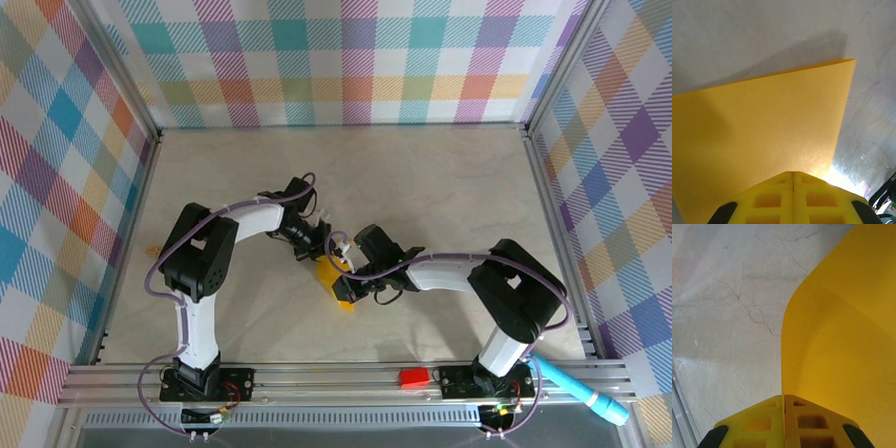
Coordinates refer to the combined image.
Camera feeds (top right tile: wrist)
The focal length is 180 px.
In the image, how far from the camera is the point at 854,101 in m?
0.124

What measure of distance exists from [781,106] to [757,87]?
0.017m

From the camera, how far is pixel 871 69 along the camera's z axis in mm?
119

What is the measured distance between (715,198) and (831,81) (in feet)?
0.265

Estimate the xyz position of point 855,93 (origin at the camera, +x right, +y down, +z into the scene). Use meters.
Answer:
(0.048, -0.012, 0.120)

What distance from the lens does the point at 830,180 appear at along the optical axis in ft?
0.551

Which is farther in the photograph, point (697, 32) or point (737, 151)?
point (737, 151)

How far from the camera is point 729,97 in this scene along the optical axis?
65 mm

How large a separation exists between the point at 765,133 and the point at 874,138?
0.502ft

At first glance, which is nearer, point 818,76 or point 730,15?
point 730,15

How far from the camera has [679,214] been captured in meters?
0.076

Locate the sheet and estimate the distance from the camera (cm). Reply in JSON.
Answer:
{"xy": [752, 130], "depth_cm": 7.9}

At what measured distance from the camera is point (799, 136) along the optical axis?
0.336ft

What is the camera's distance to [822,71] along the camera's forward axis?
8.9cm

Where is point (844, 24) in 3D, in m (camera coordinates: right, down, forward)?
(0.028, -0.040, 0.083)

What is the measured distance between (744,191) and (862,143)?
13.8 cm

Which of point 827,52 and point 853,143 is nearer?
point 827,52

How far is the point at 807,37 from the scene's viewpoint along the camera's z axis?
0.074m
